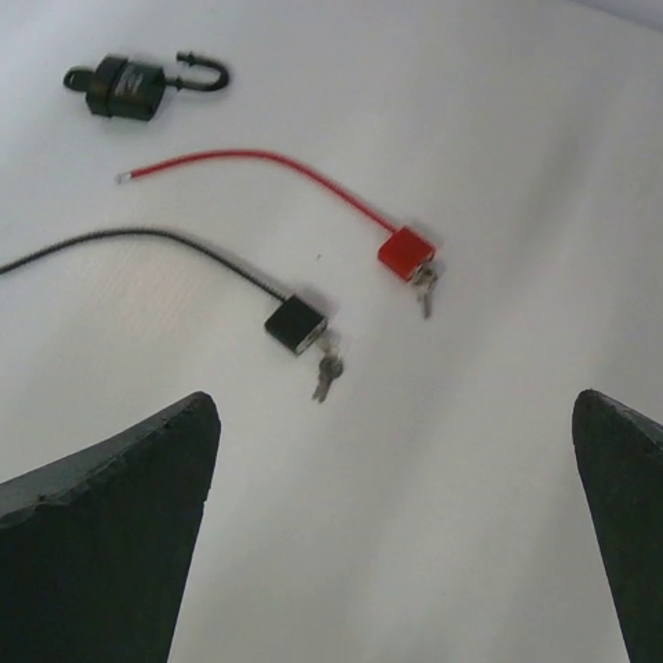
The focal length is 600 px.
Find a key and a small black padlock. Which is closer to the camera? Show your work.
Key: at (332, 362), depth ≈ 42.7 cm
Small black padlock: at (125, 86), depth ≈ 48.8 cm
Comparison: 42.7 < 48.8
Answer: key
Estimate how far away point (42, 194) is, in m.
0.48
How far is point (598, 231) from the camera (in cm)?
47.9
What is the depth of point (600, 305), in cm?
45.4
